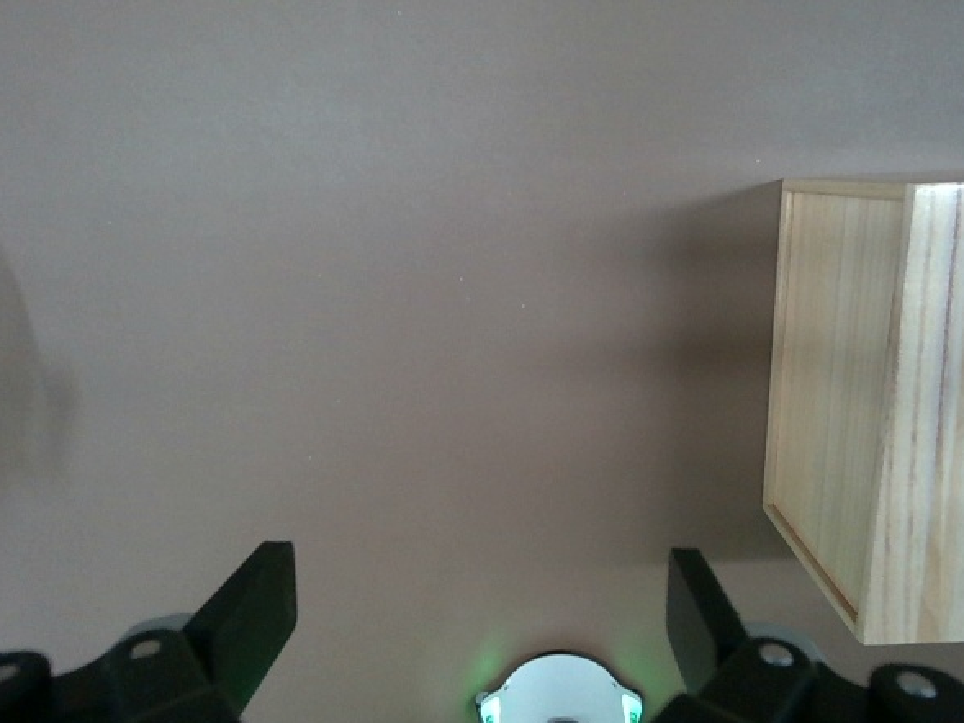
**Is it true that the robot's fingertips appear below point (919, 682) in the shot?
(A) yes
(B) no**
B

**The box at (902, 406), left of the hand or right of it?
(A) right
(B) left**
A

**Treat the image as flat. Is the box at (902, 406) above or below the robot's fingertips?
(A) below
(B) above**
B

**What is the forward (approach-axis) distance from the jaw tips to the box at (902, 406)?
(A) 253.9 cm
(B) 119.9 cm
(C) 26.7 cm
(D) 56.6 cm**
C

